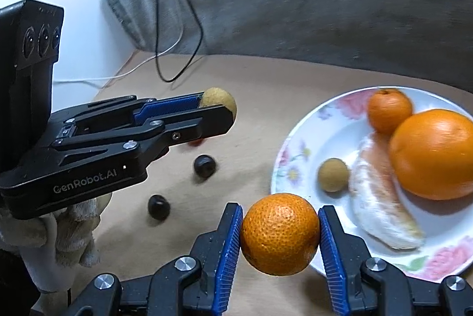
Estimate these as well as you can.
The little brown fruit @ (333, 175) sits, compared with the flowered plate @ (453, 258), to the left in the photo.
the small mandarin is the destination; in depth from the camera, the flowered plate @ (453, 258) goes farther
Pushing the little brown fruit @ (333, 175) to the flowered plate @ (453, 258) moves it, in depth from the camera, closer
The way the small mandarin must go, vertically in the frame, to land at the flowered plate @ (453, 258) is down.
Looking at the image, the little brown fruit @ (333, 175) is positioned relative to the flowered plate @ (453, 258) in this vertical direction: up.
